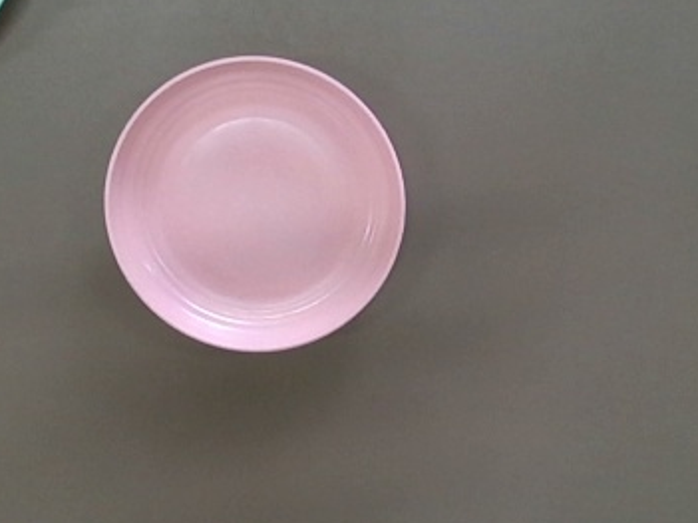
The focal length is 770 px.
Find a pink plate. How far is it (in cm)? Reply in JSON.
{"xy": [253, 203], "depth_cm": 53.1}
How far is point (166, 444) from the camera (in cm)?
57.8
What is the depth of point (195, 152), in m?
0.52
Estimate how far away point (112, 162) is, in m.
0.50
